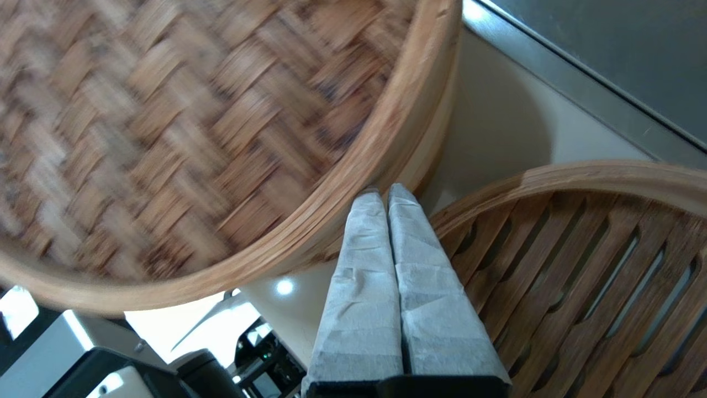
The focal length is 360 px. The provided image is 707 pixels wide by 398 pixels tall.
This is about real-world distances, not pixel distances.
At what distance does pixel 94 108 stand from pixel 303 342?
0.712ft

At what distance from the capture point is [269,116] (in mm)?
125

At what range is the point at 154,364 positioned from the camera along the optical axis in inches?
15.46

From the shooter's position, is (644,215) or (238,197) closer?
(238,197)

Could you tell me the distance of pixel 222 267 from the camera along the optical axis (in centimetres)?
12.1

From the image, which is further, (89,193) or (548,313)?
(548,313)

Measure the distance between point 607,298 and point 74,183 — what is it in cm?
28.0

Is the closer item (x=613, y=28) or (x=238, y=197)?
(x=238, y=197)

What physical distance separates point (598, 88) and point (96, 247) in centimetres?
30.5

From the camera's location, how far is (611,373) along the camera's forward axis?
204 mm

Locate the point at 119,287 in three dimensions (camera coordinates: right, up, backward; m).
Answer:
(-0.091, -0.034, -0.136)

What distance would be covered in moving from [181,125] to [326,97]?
0.183ft

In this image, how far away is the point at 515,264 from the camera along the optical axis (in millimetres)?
222

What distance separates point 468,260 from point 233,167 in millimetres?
162

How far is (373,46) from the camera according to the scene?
118mm

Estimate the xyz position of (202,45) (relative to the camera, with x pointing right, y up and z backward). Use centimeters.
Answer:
(-5.5, 5.6, -12.7)

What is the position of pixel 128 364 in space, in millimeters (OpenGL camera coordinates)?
(-238, -172, -369)

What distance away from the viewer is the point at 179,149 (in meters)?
0.132

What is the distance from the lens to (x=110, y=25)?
133mm

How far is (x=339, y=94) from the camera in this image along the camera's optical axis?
0.121 metres

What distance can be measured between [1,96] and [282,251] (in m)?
0.145
